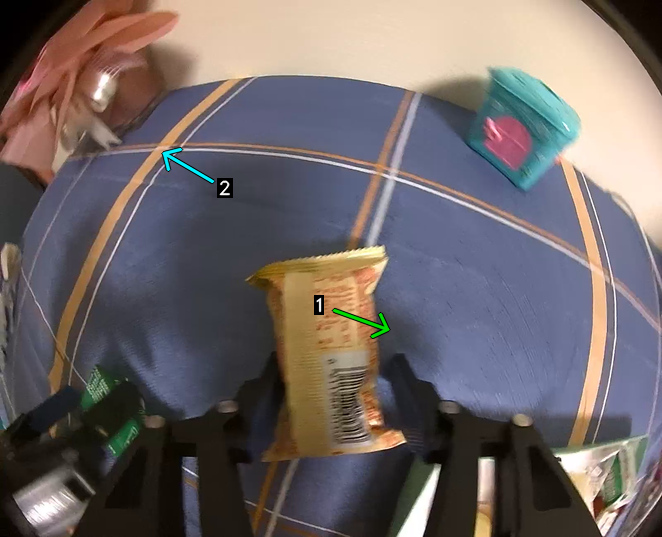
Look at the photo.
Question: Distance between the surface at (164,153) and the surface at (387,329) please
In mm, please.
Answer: 258 millimeters

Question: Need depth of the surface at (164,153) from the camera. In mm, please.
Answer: 184 millimeters

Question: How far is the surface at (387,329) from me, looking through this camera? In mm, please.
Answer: 129 millimeters

